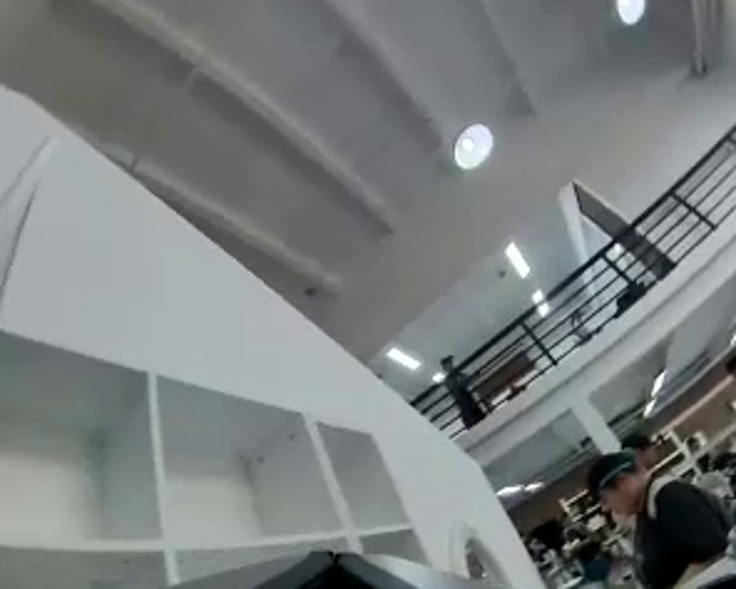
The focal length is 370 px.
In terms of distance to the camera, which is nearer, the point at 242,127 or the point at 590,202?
the point at 242,127

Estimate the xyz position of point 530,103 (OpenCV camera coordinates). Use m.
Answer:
(2.160, -2.599, 4.814)

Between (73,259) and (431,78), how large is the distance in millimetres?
4288

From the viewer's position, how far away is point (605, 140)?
15.074 ft

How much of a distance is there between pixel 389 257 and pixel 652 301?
3273 millimetres

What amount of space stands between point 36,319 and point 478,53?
4.958 metres

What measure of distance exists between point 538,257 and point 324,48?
4.067 m

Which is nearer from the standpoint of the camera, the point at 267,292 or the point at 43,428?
the point at 43,428

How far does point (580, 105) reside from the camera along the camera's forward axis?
480.2cm

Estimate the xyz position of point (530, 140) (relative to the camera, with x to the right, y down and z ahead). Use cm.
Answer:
(219.5, -213.6, 497.8)

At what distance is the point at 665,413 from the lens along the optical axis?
5348 mm

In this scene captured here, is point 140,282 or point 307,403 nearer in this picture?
point 140,282

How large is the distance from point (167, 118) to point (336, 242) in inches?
97.75

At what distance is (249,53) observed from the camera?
3395 mm

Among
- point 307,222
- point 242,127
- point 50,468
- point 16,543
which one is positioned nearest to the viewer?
point 16,543

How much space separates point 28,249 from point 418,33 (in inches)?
168.07

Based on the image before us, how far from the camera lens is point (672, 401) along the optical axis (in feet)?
17.594

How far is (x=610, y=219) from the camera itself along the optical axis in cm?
464.0

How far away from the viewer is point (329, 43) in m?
3.590

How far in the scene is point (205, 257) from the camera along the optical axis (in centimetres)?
153.7

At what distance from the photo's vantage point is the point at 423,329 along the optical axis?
5535 millimetres

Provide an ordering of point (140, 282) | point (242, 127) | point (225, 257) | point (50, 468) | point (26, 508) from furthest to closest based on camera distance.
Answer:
point (242, 127) > point (225, 257) > point (140, 282) > point (50, 468) > point (26, 508)

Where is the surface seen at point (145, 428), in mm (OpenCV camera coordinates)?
(-337, 193, 482)
